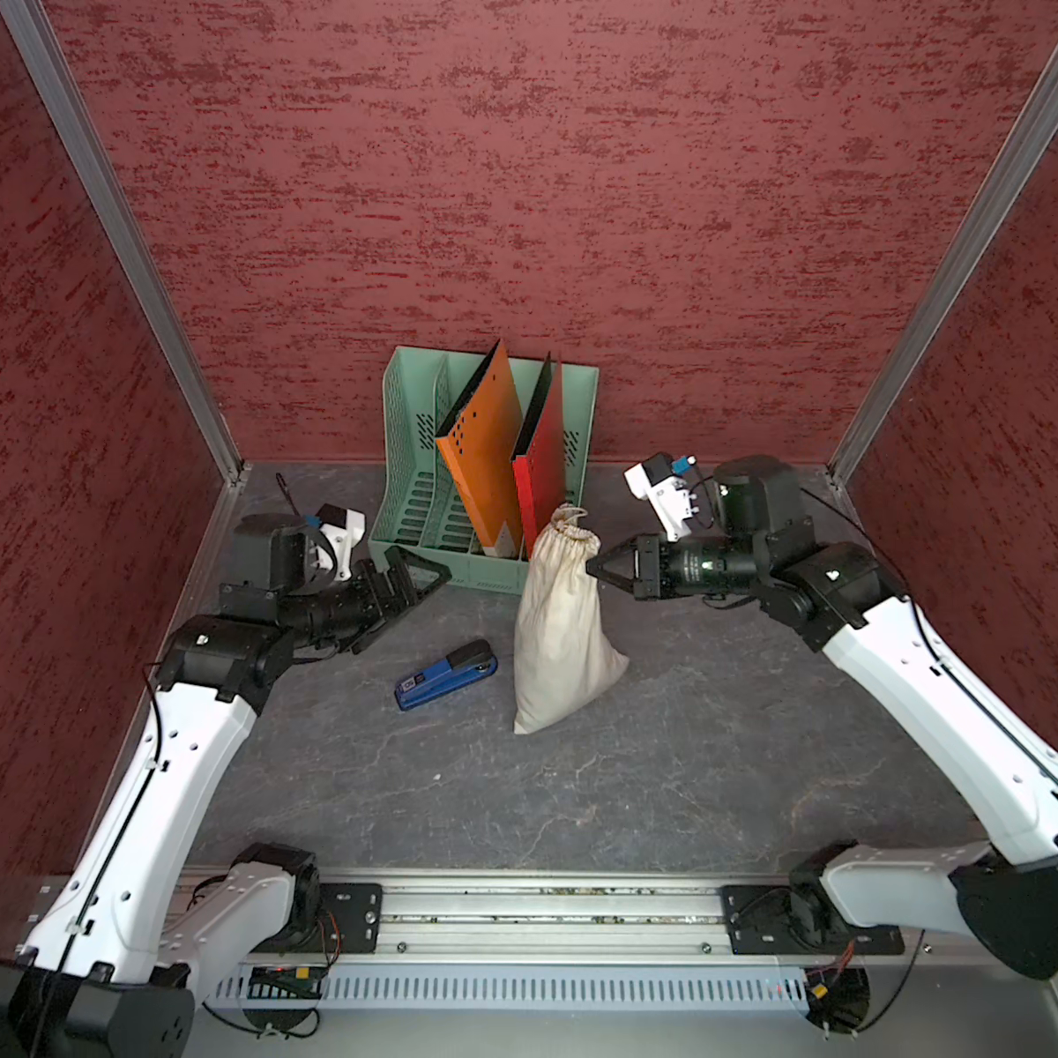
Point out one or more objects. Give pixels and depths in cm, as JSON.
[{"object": "aluminium mounting rail", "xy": [413, 918], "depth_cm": 77.0}, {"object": "blue black stapler", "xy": [473, 661], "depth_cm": 94.8}, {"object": "orange folder", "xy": [483, 435], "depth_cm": 93.3}]
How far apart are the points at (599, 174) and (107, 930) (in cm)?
92.1
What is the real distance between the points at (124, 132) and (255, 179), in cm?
16.2
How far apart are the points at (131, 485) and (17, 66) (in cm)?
51.4
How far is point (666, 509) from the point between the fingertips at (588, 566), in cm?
11.0
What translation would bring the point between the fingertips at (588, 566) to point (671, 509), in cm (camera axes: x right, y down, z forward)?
7.6, -6.1, -5.5
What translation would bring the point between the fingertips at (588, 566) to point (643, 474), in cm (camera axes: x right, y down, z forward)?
5.0, -9.6, -4.4
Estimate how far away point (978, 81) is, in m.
0.776
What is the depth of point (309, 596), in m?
0.600
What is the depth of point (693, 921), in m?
0.770
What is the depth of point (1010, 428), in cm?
86.2
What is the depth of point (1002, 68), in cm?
76.6
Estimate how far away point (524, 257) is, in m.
0.938
